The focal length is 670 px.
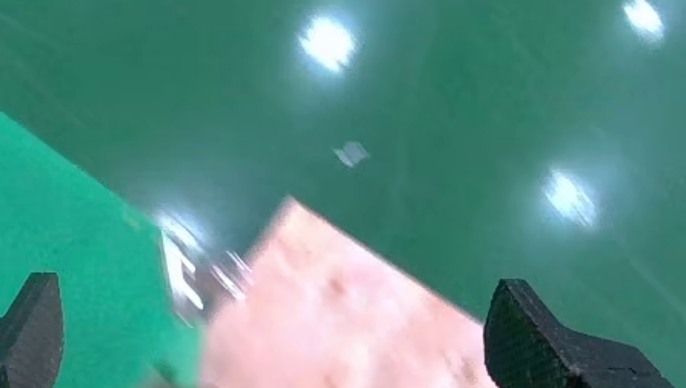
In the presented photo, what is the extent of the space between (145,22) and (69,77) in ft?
0.31

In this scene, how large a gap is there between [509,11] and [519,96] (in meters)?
0.10

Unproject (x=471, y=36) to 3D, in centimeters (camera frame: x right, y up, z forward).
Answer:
(12.6, 15.9, 73.1)

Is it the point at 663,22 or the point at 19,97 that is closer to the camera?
the point at 19,97

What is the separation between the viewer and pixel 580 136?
708 millimetres

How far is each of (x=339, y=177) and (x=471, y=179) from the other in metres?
0.13

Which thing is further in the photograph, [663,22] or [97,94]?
[663,22]

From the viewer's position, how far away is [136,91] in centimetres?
60.7

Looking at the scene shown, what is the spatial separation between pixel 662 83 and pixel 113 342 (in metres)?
0.61

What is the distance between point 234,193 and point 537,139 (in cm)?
30.5

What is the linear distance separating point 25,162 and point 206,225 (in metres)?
0.16

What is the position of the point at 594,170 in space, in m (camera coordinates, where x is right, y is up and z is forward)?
(0.237, 0.020, 0.695)

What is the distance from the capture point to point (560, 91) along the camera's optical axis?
0.73 meters

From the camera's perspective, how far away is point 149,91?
611 mm

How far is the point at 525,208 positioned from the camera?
2.156 feet

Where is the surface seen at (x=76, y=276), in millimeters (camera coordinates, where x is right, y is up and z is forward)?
(-201, -61, 480)

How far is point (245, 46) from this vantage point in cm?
65.9

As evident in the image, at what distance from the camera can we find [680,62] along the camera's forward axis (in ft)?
2.56

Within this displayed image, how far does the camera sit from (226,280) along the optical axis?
0.54 metres

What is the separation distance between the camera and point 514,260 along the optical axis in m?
0.63
